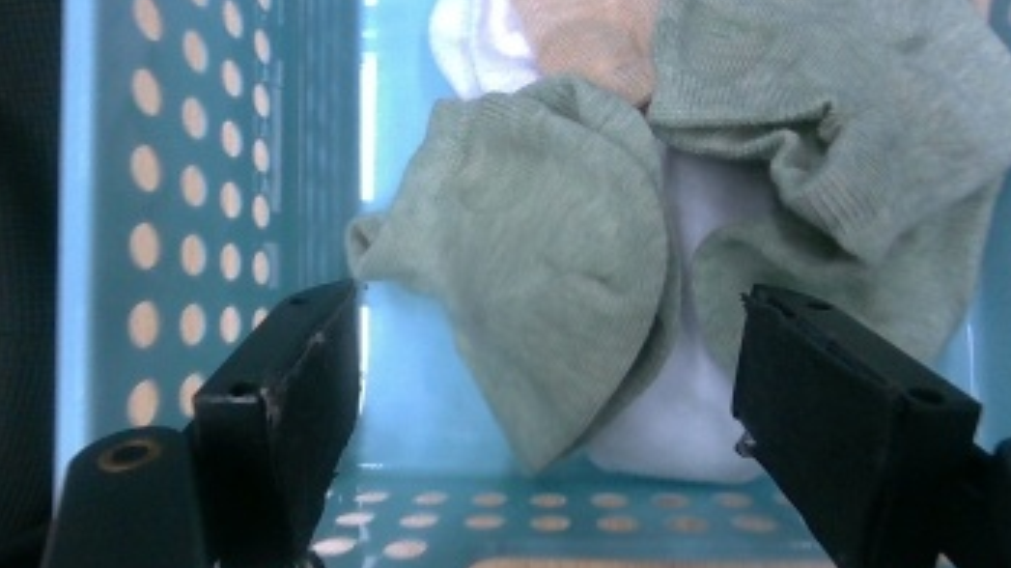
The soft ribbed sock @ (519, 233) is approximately 7.4 cm in width.
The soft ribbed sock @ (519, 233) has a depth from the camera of 12.9 cm.
